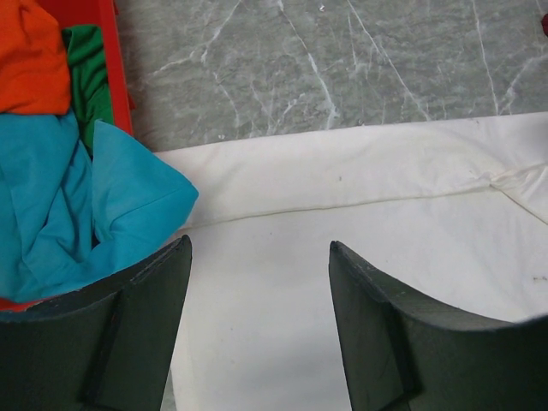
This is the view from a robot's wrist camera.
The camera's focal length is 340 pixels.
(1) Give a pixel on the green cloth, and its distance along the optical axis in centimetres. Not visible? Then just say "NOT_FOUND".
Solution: (90, 77), 37.0 cm
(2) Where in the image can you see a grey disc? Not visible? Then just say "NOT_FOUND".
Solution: NOT_FOUND
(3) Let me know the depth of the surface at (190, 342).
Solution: 32.9 cm.
